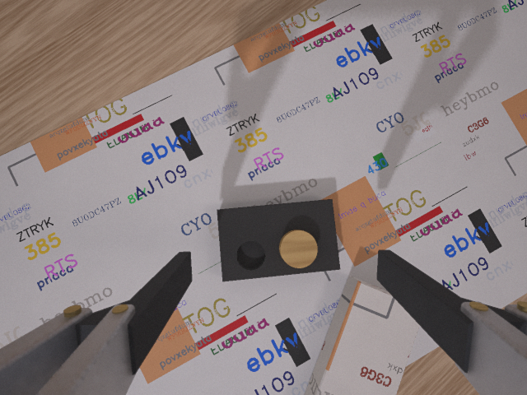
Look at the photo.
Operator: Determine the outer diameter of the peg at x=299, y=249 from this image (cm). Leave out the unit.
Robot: 2.4
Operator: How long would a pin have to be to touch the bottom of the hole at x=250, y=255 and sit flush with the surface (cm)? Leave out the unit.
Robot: 0.6
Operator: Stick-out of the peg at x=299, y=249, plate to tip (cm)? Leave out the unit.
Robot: 0.8
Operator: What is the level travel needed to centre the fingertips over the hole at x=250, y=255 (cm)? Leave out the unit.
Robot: 1.9
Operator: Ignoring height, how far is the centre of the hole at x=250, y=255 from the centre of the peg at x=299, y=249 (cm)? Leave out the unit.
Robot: 3.1
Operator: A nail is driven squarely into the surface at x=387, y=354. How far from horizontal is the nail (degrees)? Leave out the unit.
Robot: 90
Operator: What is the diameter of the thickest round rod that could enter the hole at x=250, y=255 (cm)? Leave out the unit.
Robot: 1.9
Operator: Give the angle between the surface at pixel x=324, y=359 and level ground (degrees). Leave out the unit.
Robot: 89
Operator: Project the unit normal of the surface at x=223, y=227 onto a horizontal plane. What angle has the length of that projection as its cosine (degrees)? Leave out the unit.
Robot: 89
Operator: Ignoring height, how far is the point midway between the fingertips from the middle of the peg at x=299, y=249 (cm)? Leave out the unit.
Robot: 1.4
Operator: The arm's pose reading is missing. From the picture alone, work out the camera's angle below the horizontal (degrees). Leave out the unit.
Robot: 85
